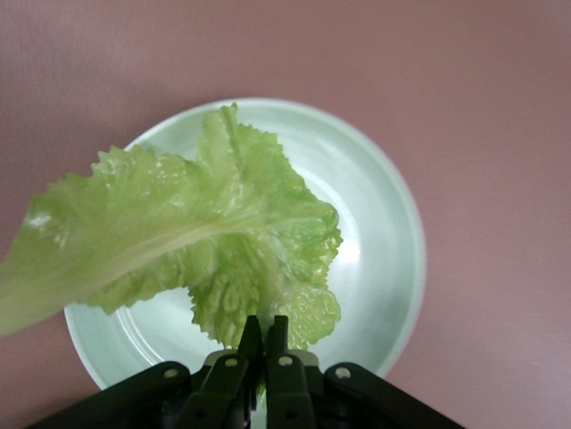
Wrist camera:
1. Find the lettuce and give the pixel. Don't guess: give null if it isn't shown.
<215, 224>
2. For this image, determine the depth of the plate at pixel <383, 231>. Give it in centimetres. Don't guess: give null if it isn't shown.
Approximately 21.5 cm.
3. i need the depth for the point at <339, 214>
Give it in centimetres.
Approximately 21.4 cm.
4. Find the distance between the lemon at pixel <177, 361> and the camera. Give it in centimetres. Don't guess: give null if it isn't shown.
null
